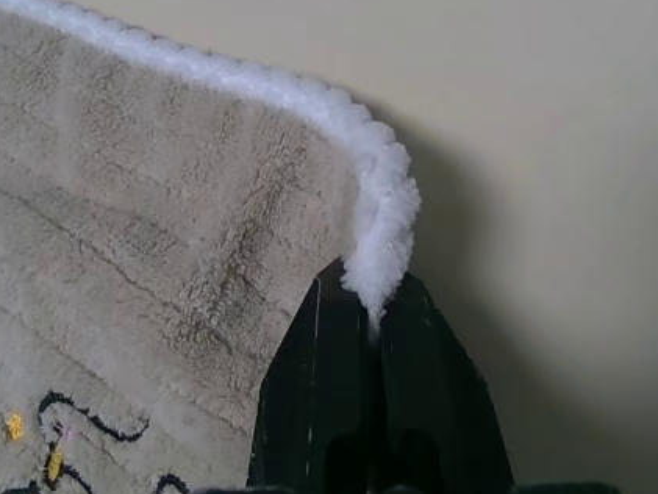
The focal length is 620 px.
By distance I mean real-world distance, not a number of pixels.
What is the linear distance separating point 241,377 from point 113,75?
85 millimetres

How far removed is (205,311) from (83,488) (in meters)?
0.04

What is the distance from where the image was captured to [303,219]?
12.7 centimetres

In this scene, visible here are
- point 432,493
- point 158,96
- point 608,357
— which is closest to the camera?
point 432,493

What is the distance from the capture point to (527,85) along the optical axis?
12.2 centimetres

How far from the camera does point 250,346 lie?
122 mm

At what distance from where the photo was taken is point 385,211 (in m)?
0.12

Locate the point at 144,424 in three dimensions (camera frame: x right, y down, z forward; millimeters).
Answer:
(-37, 36, 123)

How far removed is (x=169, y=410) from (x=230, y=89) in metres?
0.07

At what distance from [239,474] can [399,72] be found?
8.8 centimetres

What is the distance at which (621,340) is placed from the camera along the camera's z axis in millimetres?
106

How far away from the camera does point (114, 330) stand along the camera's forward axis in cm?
13.0

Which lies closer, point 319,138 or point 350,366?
point 350,366

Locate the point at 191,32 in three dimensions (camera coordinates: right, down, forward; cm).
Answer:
(-3.5, -5.5, 15.5)

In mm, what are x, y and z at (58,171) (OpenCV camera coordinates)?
(-67, -19, 149)

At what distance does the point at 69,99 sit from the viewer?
0.15m

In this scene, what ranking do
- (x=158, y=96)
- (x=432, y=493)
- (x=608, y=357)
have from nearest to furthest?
(x=432, y=493), (x=608, y=357), (x=158, y=96)

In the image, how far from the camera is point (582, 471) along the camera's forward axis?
0.343 ft

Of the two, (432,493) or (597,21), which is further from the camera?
(597,21)

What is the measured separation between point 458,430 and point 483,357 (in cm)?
3.8

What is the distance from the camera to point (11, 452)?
0.427 ft

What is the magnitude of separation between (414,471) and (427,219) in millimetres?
54

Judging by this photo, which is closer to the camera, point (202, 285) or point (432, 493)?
point (432, 493)
